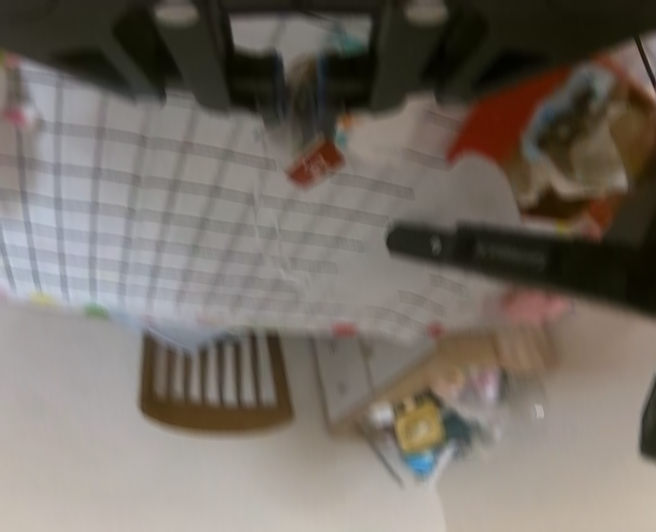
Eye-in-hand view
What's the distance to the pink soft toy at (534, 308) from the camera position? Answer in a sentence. The pink soft toy at (534, 308) sits about 73.8cm away.
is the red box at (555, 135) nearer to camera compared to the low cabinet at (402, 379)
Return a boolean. True
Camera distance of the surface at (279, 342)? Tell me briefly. Somewhere near 131.2cm.
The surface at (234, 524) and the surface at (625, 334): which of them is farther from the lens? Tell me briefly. The surface at (234, 524), by depth.
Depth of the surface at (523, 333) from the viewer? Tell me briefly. 87.7cm from the camera.
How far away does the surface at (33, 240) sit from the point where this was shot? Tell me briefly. 38.4cm or so.
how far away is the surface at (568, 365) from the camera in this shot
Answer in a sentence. It's 88.1cm away.
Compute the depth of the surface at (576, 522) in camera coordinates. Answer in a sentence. I'd estimate 75.8cm.
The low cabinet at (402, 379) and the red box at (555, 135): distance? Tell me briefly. Around 71.9cm, point to point.
